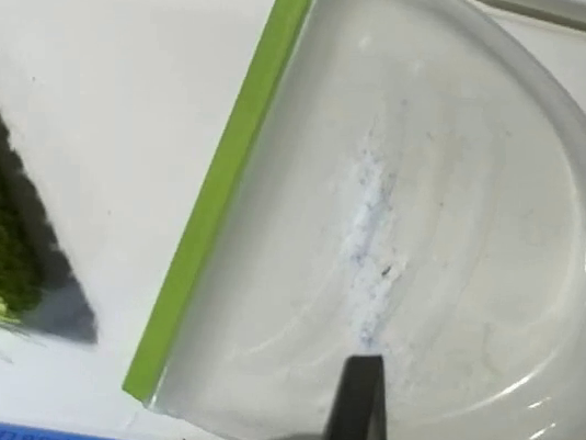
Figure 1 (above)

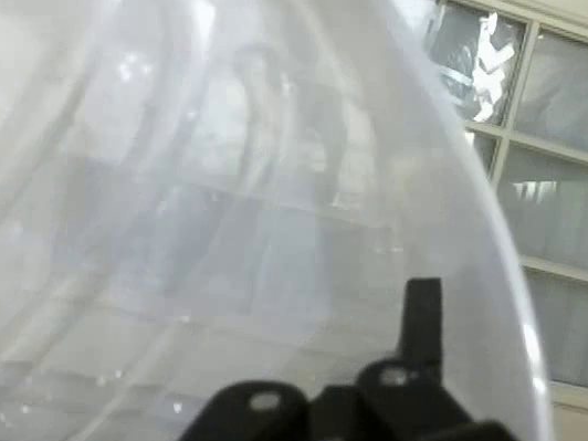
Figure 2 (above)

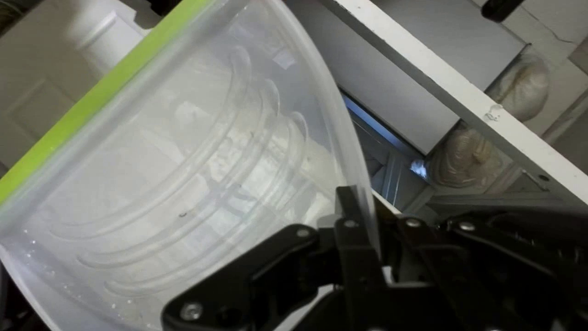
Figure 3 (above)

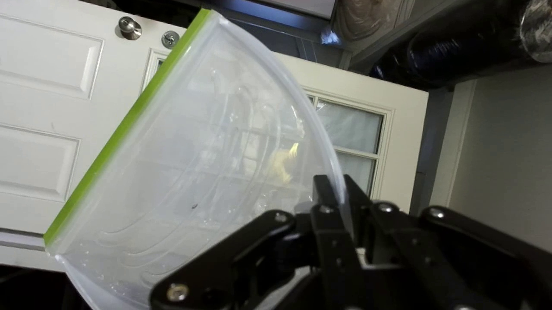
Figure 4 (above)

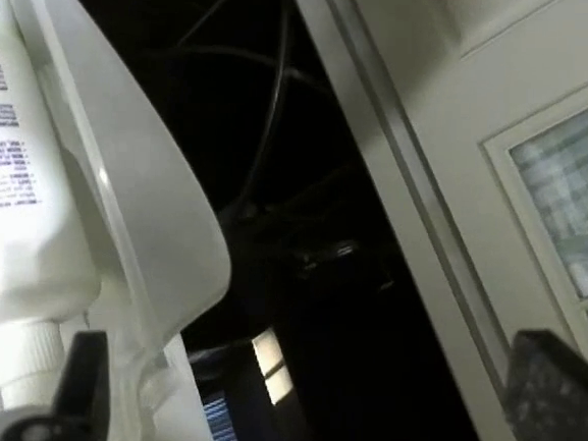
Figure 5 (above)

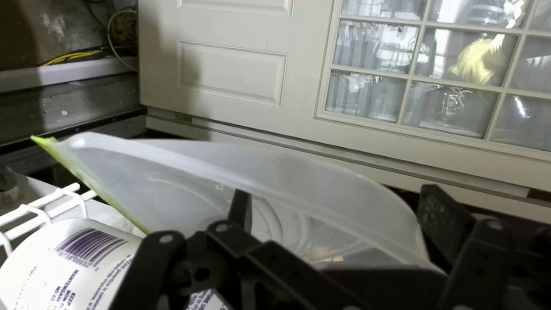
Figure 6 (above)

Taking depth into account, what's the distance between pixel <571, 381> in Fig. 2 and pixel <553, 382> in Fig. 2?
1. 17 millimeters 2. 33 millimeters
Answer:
2
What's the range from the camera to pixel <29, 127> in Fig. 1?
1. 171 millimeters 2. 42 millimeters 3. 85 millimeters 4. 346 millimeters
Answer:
4
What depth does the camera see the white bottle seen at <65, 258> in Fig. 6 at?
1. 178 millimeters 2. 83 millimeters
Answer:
1
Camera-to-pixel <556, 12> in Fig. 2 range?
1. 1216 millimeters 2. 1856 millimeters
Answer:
1
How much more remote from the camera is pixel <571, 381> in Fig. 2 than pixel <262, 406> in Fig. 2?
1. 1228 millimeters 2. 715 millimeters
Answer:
1
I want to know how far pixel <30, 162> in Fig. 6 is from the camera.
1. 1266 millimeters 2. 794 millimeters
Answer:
1
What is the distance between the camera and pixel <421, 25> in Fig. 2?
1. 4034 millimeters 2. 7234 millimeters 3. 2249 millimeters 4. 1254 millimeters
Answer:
4
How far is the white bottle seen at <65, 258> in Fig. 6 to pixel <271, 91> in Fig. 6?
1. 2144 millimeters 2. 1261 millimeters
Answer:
2
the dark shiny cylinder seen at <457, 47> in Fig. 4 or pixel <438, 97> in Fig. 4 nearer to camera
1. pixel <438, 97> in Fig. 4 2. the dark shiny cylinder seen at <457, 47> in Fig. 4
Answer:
2
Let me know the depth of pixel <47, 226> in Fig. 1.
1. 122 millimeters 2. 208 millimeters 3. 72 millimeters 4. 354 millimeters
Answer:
4
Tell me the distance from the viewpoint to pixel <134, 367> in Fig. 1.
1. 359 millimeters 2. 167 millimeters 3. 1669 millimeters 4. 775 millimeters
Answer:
1
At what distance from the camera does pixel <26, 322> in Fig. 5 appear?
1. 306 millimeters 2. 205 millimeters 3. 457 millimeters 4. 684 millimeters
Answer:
1
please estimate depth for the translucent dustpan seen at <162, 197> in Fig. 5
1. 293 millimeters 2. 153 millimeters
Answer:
1
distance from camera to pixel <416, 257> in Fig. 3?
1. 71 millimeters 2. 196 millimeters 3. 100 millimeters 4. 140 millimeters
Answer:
3
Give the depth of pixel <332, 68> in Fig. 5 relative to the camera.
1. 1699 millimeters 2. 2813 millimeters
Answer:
1
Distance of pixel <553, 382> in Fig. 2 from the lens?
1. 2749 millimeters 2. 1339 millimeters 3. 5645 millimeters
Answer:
2
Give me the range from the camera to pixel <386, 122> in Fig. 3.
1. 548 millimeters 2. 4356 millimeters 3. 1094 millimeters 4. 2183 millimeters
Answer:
4
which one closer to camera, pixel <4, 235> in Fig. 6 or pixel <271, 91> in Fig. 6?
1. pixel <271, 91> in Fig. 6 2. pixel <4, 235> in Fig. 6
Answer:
2
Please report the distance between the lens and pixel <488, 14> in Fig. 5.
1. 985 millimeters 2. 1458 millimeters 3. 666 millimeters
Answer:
2
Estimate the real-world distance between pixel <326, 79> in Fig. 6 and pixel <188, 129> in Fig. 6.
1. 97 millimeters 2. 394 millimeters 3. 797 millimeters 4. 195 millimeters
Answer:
3
